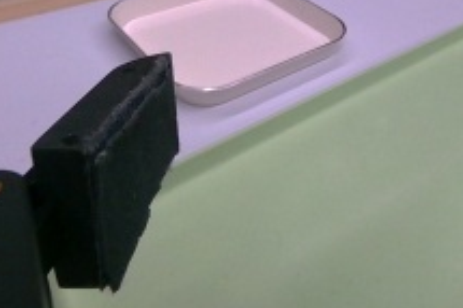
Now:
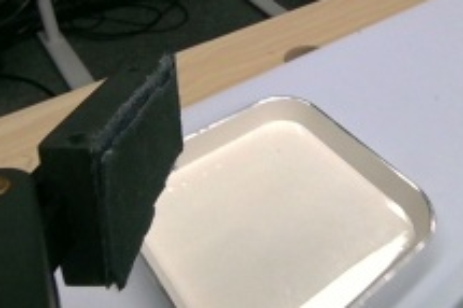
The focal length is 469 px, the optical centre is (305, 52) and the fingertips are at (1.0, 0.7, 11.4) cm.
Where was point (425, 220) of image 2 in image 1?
[338, 34]
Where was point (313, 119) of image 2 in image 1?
out of view
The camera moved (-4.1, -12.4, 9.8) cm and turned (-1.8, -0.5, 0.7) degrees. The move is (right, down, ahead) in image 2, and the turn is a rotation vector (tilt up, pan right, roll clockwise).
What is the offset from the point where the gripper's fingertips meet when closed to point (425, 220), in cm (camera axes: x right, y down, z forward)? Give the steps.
Same point in image 1: (338, 34)
Lens distortion: small
With the camera's turn undone = (338, 34) rotated by (1.8, 0.5, -0.7) degrees = (342, 19)
Disparity in y = 19 - 220 = -201 px
Pixels from centre = 19 - 52 = -33 px
Depth = (focal length * move down - pixels from centre * move ahead) / disparity = (469 * (-12.4) - (-33) * 9.8) / (-201) = (-5815.6 - (-323.4)) / (-201) = -5492.2 / (-201) = 27.3 cm
Right of the camera = (x - centre x) * depth / focal length = (425 - 305) * 27.3 / 469 = 7.0 cm
Down from the camera = (y - centre y) * depth / focal length = (220 - 52) * 27.3 / 469 = 9.8 cm
Offset = (right, down, depth) - fingertips = (7.0, 9.8, 27.3) - (1.0, 0.7, 11.4) = (6.0, 9.1, 15.9) cm
Between the fingers? no
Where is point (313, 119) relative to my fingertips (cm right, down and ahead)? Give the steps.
Same point in image 1: out of view, so can't triangulate
Depth by eye ~ 34.5 cm
Right of the camera = (x - centre x) * depth / focal length = (313 - 305) * 34.5 / 469 = 0.6 cm
Down from the camera = (y - centre y) * depth / focal length = (119 - 52) * 34.5 / 469 = 4.9 cm
Offset = (right, down, depth) - fingertips = (0.6, 4.9, 34.5) - (1.0, 0.7, 11.4) = (-0.4, 4.2, 23.1) cm
Between the fingers? no
